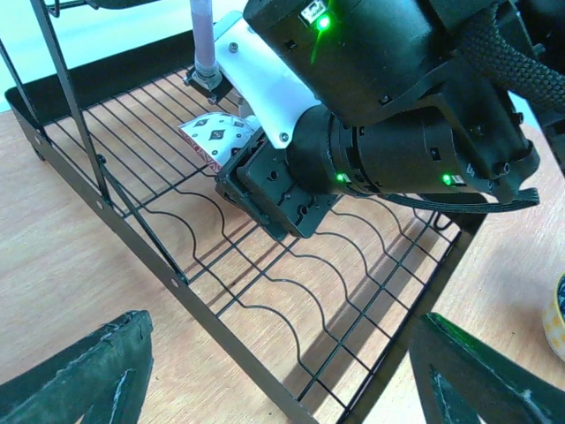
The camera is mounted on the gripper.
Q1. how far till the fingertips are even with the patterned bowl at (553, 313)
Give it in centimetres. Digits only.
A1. 17.7

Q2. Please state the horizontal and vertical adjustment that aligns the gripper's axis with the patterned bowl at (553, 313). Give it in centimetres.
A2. right 25.1; down 15.3

